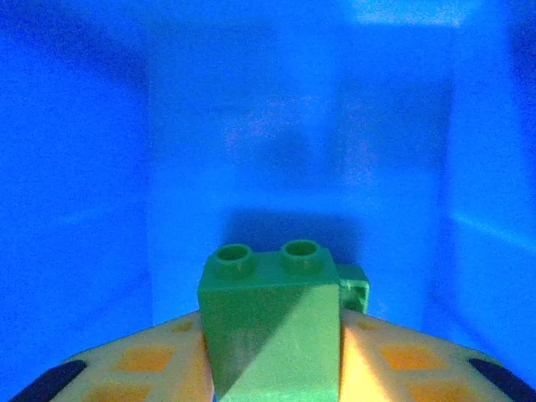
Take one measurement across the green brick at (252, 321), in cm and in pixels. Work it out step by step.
Physical span ≈ 3.2 cm
Edges: (202, 321), (339, 321)
Apparent span = 339 - 202 = 137 px
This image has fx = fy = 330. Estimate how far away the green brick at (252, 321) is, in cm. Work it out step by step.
Depth = focal length × physical span / apparent span = 330 × 3.2 / 137 = 7.7 cm
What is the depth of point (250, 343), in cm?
7.9
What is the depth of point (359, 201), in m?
0.139
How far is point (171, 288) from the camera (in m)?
0.151
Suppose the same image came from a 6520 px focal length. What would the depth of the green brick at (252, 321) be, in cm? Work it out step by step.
Depth = focal length × physical span / apparent span = 6520 × 3.2 / 137 = 152.3 cm
